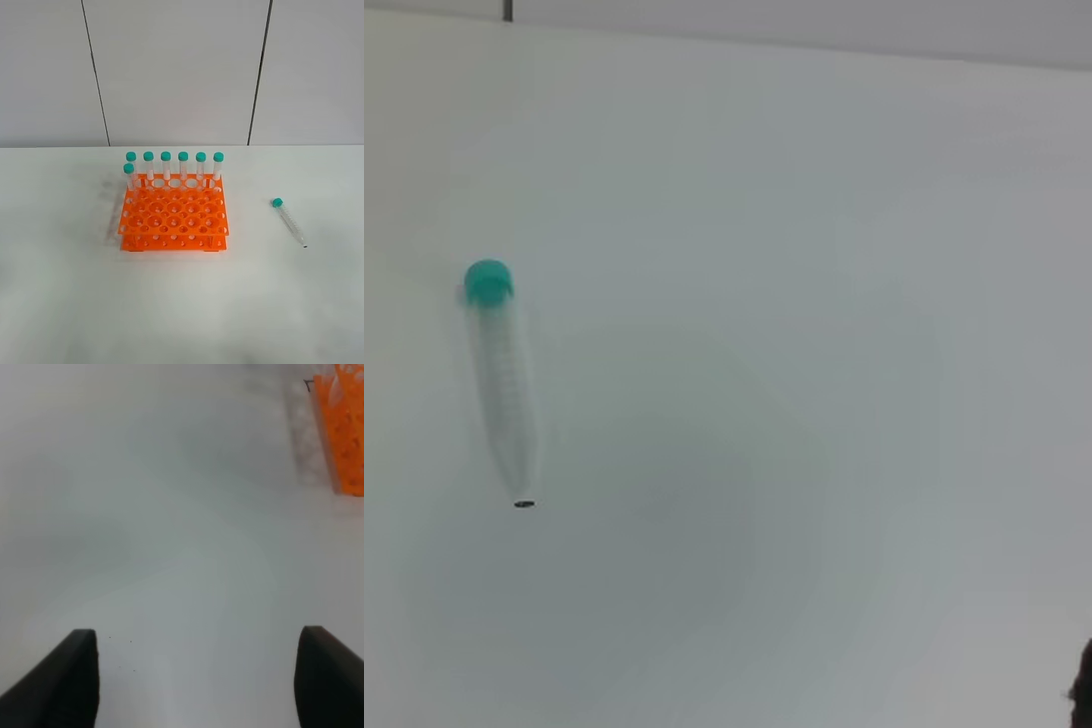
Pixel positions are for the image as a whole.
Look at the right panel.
the loose tube at (x=503, y=383) est. width	2.3 centimetres
the loose tube at (x=503, y=383) depth (from camera)	51.1 centimetres
